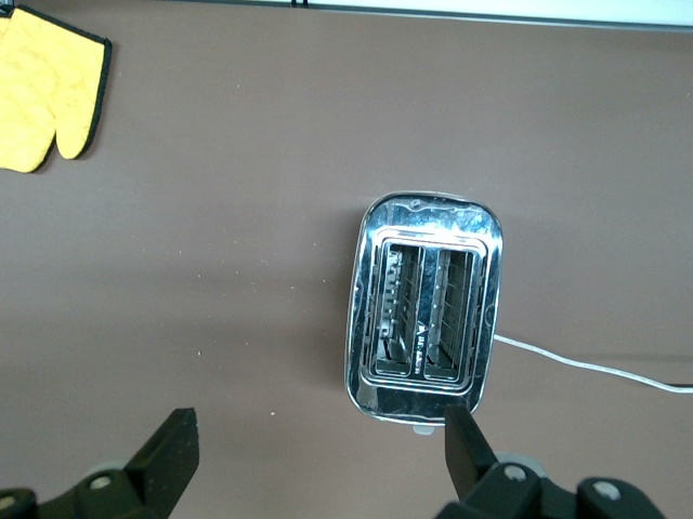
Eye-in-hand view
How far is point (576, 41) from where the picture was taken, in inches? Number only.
23.5
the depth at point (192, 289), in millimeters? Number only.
626
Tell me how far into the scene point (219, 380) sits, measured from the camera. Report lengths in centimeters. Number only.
63.3
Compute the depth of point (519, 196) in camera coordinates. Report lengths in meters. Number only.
0.610
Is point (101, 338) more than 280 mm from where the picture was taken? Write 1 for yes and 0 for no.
1
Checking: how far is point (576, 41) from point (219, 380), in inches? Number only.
28.5
